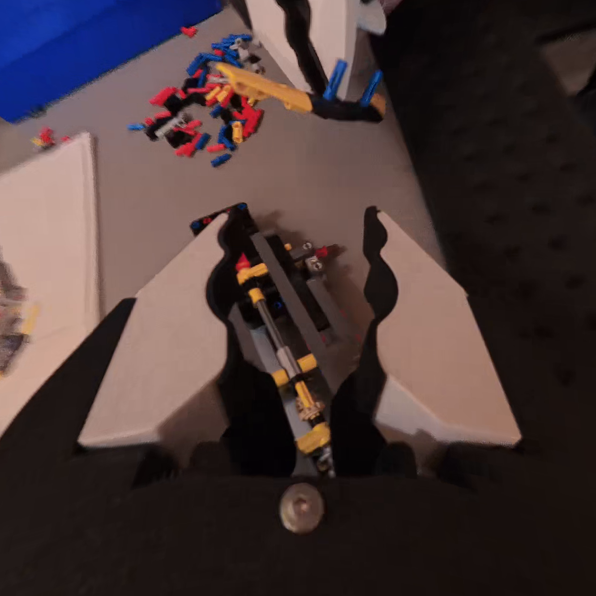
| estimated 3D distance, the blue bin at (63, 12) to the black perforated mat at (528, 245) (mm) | 422 |
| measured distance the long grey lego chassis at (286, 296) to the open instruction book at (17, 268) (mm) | 260 |
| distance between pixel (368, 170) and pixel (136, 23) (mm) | 289 |
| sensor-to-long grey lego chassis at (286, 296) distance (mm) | 201 |
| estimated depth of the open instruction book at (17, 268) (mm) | 313 |
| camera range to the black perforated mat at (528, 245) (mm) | 185 |
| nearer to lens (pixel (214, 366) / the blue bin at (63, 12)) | pixel (214, 366) |
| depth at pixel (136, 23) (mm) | 330 |
